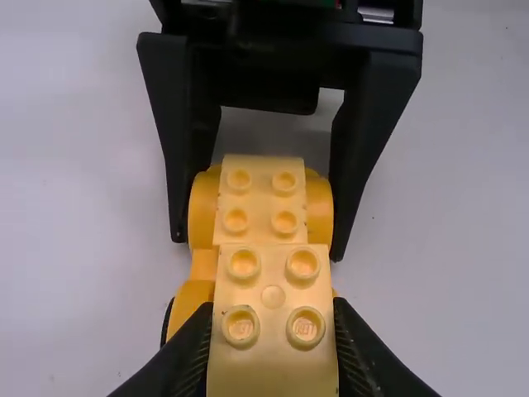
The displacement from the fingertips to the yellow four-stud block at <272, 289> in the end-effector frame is 0.0 cm left, 1.3 cm up and 0.3 cm back.
